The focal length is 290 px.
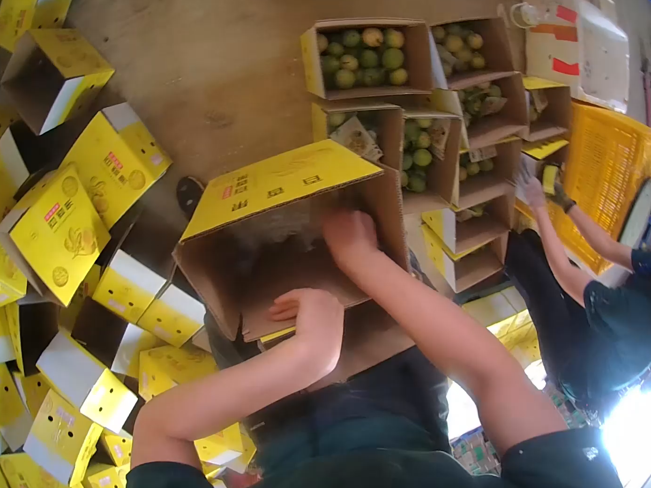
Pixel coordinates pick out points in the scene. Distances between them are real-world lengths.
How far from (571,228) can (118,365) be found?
5.741 ft

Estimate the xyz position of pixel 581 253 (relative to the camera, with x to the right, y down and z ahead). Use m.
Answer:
(1.037, 0.038, 0.818)

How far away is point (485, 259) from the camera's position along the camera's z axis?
110.1cm

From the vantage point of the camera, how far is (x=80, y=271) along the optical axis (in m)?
0.595

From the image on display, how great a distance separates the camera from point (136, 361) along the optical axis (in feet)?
2.456

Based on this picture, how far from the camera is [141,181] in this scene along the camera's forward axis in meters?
0.644

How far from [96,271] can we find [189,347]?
0.449 meters

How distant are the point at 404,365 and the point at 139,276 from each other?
74.1 cm

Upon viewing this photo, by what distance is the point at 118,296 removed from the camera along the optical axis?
720 mm

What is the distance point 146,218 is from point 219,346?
1.743 feet

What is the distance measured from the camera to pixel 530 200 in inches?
29.43

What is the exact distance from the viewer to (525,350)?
137.6 centimetres

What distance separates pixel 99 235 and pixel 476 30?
1.321m

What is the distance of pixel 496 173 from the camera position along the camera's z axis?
874 millimetres

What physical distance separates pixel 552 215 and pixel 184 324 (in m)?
1.495

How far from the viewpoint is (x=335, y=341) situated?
33.1 cm

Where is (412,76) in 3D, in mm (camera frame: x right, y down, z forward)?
(229, -449, 648)

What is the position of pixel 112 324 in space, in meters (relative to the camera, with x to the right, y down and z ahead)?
(-0.781, 0.295, 0.805)
